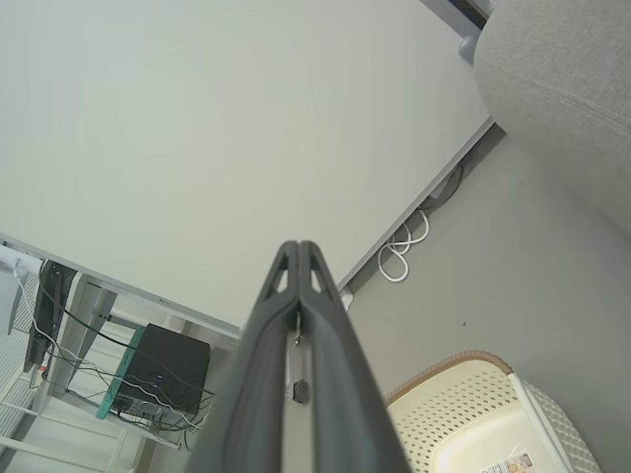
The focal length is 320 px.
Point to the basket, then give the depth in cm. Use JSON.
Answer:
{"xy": [475, 414], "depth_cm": 49.9}

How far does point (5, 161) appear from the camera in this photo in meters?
0.678

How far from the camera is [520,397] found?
1.110 feet

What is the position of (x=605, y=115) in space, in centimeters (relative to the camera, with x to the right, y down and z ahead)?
(19.4, -8.1, 21.3)

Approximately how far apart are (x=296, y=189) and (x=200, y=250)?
1.029 feet

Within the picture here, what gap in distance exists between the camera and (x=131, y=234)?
807mm

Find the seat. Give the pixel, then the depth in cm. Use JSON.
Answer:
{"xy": [607, 104], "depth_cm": 21.0}

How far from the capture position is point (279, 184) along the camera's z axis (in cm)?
75.6

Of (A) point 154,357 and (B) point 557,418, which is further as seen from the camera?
(A) point 154,357

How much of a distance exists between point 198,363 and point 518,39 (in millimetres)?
2328

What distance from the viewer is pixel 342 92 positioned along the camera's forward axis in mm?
652

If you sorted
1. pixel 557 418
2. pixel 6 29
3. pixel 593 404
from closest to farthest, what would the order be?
pixel 557 418, pixel 593 404, pixel 6 29

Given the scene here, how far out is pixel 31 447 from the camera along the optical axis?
2.038 m

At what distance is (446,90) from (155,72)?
1.924 ft

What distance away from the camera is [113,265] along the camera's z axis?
2.816 feet

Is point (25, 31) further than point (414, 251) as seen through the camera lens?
No

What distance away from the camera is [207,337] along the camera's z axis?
2512 millimetres

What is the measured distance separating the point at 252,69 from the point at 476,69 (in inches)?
15.93

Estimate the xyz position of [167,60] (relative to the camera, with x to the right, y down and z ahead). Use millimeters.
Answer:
(-283, -339, 594)
